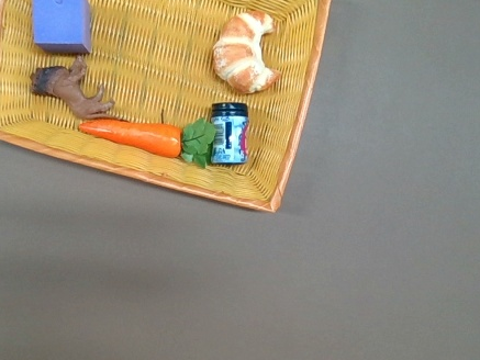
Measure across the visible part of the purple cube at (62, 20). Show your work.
True size: about 6.6 cm
Edges: (33, 20), (89, 20)
Size in pixels = 89 - 33 = 56 px
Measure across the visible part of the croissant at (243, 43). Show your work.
True size: about 9.8 cm
Edges: (241, 13), (248, 92)
Size in pixels = sqrt((248 - 241)^2 + (92 - 13)^2) = 79 px
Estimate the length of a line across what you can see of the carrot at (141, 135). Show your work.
True size: about 13.9 cm
Edges: (81, 123), (180, 143)
Size in pixels = sqrt((180 - 81)^2 + (143 - 123)^2) = 101 px
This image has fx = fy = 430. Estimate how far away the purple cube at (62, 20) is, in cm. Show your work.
Distance = focal length * true size / size in pixels = 430 * 6.6 / 56 = 50.7 cm
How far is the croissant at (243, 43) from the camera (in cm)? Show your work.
Distance = focal length * true size / size in pixels = 430 * 9.8 / 79 = 53.3 cm
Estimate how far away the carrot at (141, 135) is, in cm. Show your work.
Distance = focal length * true size / size in pixels = 430 * 13.9 / 101 = 59.2 cm
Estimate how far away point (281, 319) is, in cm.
64.1
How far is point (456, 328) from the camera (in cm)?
64.4
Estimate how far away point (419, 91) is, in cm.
58.4
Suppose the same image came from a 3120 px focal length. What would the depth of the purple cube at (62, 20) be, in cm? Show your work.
Distance = focal length * true size / size in pixels = 3120 * 6.6 / 56 = 367.7 cm
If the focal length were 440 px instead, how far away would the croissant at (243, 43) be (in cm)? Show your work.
Distance = focal length * true size / size in pixels = 440 * 9.8 / 79 = 54.6 cm
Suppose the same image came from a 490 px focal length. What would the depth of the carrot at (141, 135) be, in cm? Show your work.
Distance = focal length * true size / size in pixels = 490 * 13.9 / 101 = 67.4 cm
